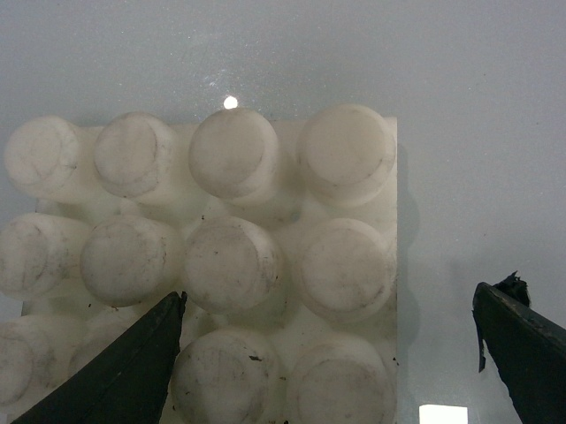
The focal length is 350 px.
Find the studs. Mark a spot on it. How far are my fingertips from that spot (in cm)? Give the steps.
Where the fingertips would meet: at (311, 295), depth ≈ 10.0 cm
Studs: at (232, 261), depth ≈ 9.3 cm
Forward = object depth − fingertip depth = 9.3 − 10.0 = -0.7 cm
Right of the fingertips ≈ -2.1 cm
Down from the fingertips ≈ -1.0 cm
Distance = √(forward² + right² + down²) = √((-0.7)² + (-2.1)² + (-1.0)²) = 2.4 cm
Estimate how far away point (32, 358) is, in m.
0.10
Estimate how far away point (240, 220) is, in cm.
9.6
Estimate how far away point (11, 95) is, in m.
0.16
